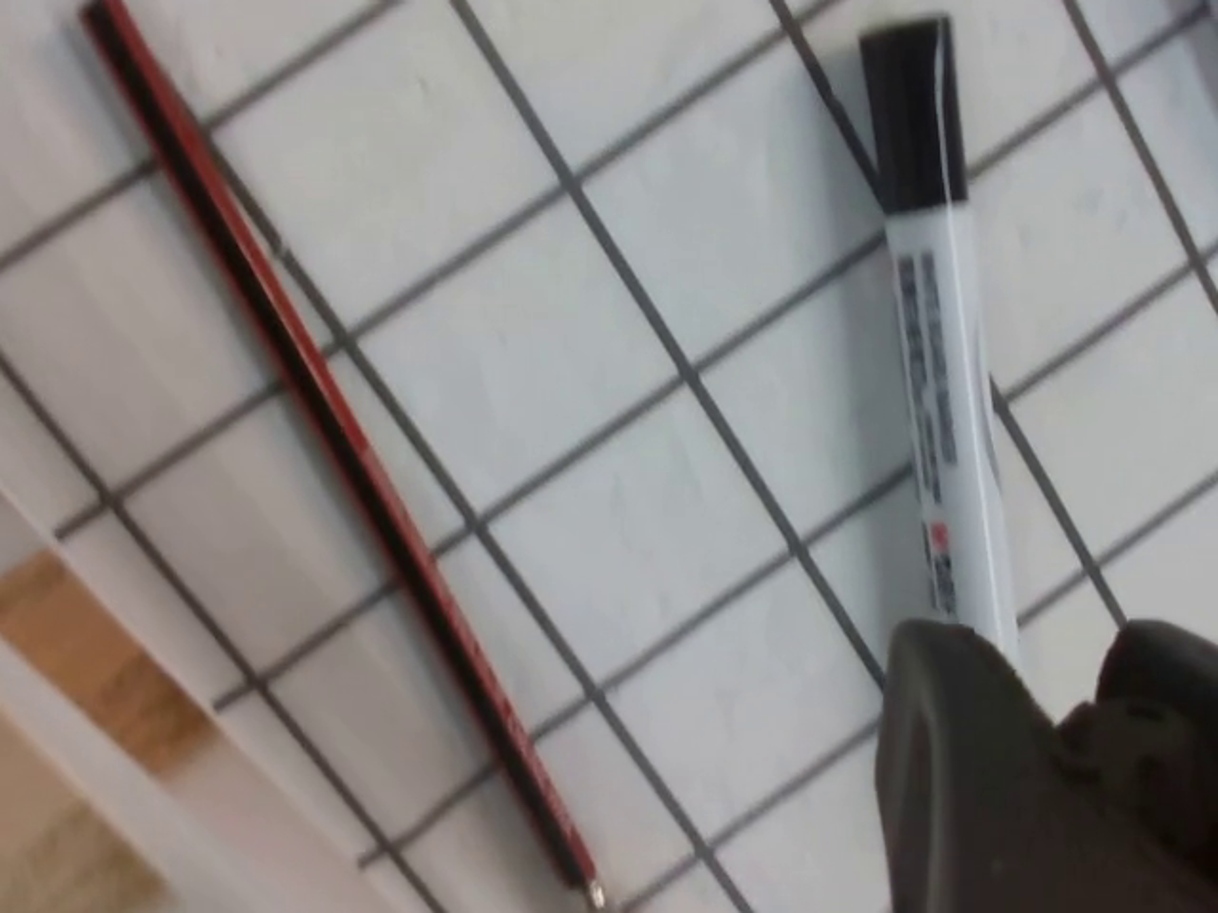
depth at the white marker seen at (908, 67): 20cm
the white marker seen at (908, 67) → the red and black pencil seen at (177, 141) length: 12cm
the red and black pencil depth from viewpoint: 19cm
